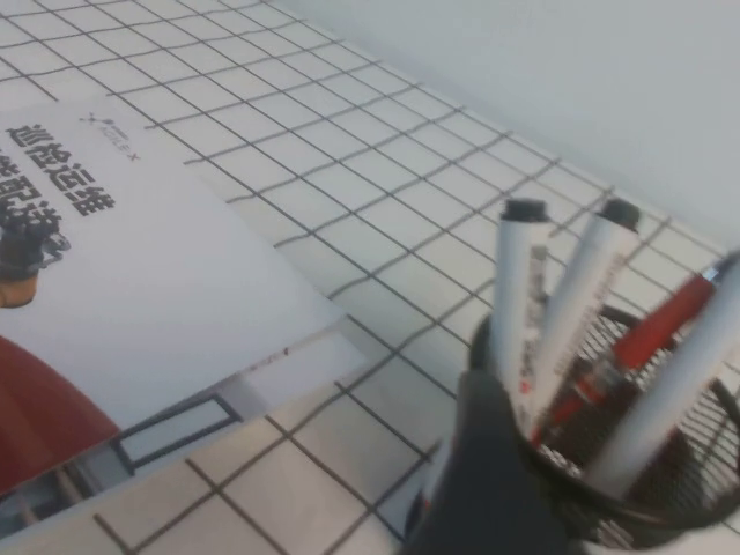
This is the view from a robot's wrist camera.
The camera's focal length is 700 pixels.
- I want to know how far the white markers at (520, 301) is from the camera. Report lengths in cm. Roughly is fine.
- 22 centimeters.
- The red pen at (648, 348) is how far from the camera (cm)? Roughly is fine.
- 24 centimeters.
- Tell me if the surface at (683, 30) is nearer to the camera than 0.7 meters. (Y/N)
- Y.
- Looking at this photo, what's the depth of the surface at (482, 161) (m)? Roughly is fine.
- 0.54 meters.
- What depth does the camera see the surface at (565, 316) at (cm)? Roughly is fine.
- 24 centimeters.
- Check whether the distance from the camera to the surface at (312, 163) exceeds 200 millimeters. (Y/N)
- Y.
